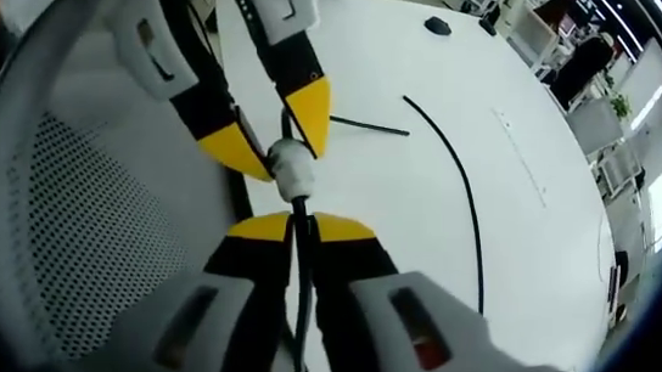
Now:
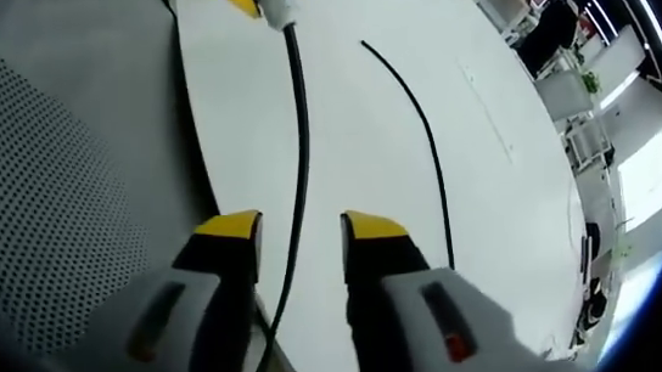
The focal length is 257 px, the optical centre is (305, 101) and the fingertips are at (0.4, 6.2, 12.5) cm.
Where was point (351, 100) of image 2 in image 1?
[393, 157]
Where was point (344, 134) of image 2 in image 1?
[387, 190]
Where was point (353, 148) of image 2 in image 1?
[395, 204]
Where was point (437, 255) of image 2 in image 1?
[466, 293]
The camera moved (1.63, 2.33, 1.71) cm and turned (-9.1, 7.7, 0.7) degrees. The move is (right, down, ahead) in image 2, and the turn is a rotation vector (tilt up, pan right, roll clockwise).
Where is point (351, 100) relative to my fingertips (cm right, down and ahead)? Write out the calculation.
Match in image 1: (393, 157)
Lens distortion: too large to triangulate
Depth ≈ 35.7 cm
Right of the camera = (x - centre x) × depth / focal length = (351 - 305) × 35.7 / 257 = 6.4 cm
Down from the camera = (y - centre y) × depth / focal length = (100 - 101) × 35.7 / 257 = -0.1 cm
From the fingertips = (right, down, depth) - fingertips = (6.4, -0.1, 35.7) - (0.4, 6.2, 12.5) = (6.0, -6.3, 23.2) cm
Between the fingers? no
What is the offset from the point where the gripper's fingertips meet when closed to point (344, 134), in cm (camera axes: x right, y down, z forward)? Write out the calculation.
Match in image 1: (387, 190)
Lens distortion: small
Without the rotation = (387, 190) rotated by (9.1, -7.7, -0.7) degrees = (349, 143)
Parallax in y = 143 - 134 = 9 px, too small to triangulate
Depth ≈ 32.3 cm
Right of the camera = (x - centre x) × depth / focal length = (344 - 305) × 32.3 / 257 = 4.9 cm
Down from the camera = (y - centre y) × depth / focal length = (134 - 101) × 32.3 / 257 = 4.1 cm
From the fingertips = (right, down, depth) - fingertips = (4.9, 4.1, 32.3) - (0.4, 6.2, 12.5) = (4.5, -2.1, 19.8) cm
Between the fingers? no
